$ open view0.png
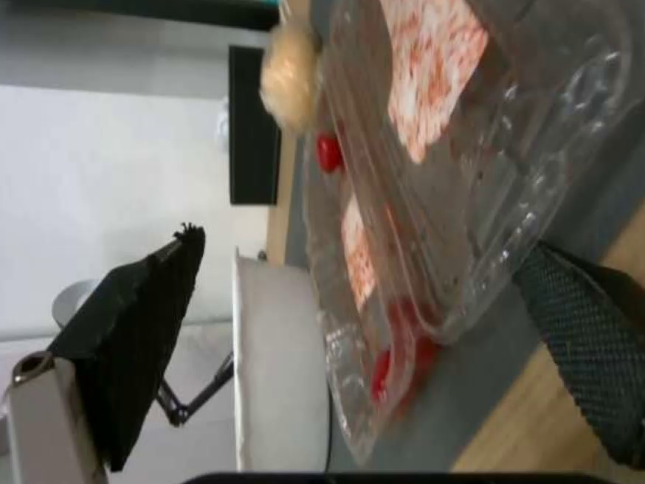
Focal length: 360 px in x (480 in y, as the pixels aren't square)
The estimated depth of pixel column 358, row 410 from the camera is 9 in.
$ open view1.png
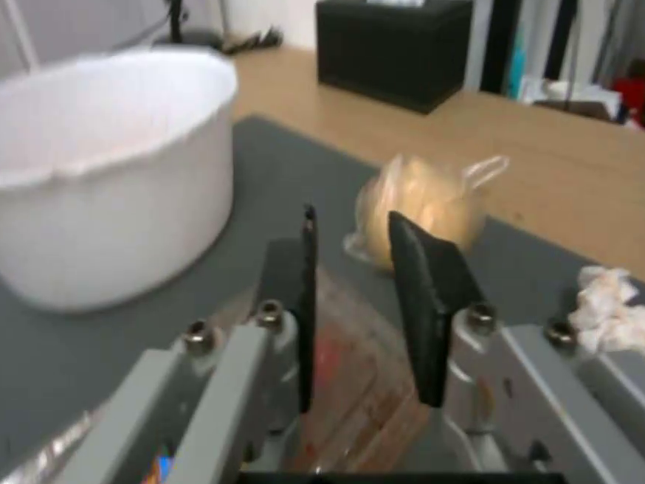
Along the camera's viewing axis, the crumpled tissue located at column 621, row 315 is 8 in out.
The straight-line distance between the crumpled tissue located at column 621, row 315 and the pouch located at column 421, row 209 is 5 in.
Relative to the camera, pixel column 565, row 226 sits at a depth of 12 in.
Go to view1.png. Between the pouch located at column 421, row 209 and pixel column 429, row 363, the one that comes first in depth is pixel column 429, row 363.
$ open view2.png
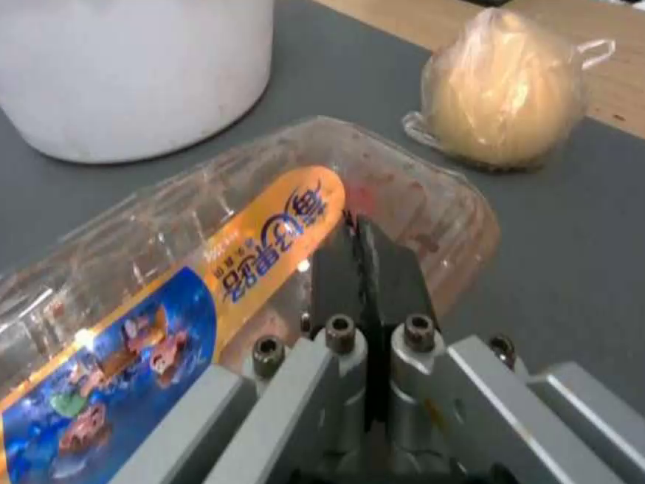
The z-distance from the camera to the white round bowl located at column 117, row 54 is 7 in.
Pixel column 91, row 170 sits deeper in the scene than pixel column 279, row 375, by 6 in.
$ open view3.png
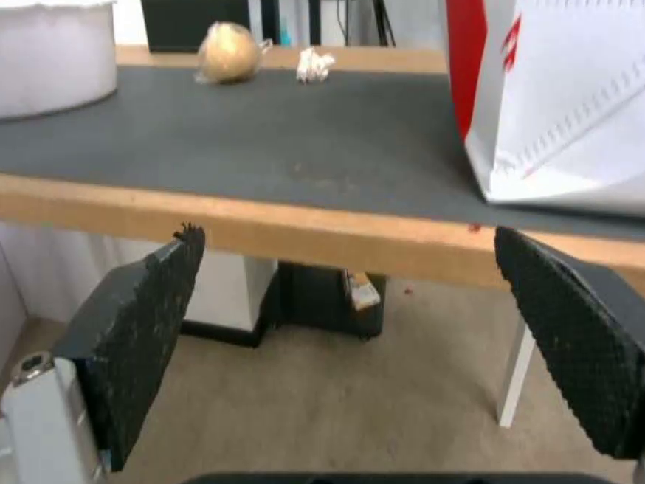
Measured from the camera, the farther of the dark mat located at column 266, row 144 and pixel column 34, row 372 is the dark mat located at column 266, row 144.
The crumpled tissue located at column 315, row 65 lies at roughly 21 in from the camera.
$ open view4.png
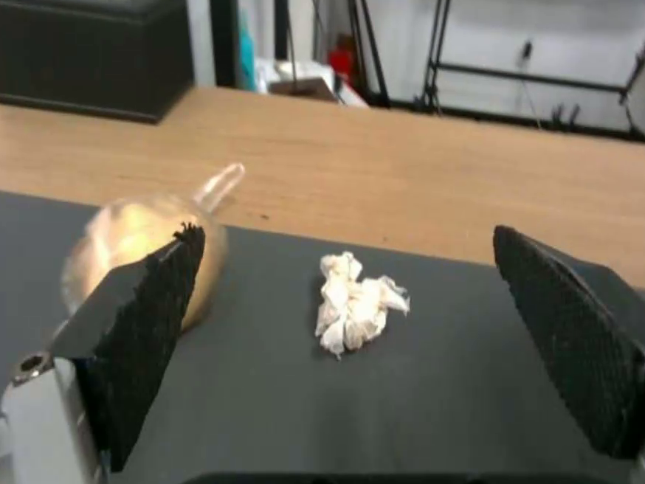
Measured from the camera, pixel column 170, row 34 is 18 in away.
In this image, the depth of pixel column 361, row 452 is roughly 7 in.
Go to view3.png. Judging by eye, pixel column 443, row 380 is 47 in from the camera.
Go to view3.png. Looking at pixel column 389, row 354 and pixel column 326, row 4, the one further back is pixel column 326, row 4.
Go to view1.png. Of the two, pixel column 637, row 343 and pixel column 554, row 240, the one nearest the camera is pixel column 637, row 343.
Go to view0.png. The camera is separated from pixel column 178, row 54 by 34 in.
